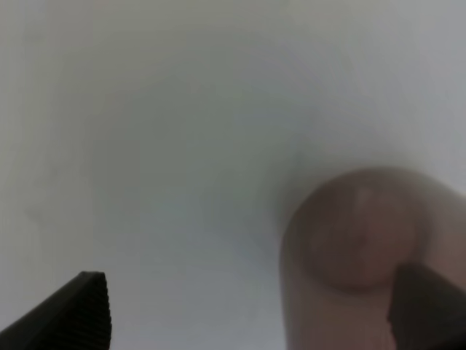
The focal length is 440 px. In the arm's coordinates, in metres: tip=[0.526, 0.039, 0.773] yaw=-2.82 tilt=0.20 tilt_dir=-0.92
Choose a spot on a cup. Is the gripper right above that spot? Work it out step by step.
Cup: at (356, 248)
Where the gripper would land: (253, 233)
Error right in the image ~ 0.039 m
Error up in the image ~ -0.006 m
Image right, in the arm's axes = (cos(yaw), sin(yaw)) = (cos(-2.82), sin(-2.82)) = (-0.949, -0.316)
Image up, in the arm's axes = (-sin(yaw), cos(yaw)) = (0.316, -0.949)
Move = error right * image right + error up * image up = 0.039 * (-0.949, -0.316) + (-0.006) * (0.316, -0.949) = (-0.039, -0.007) m
New position = tip + move = (0.526, 0.039) + (-0.039, -0.007) = (0.487, 0.032) m
Distance to move = sqrt((-0.039)**2 + (-0.007)**2) = 0.040 m
Lined up (within 0.02 m)? 0.040 >= 0.02, so no
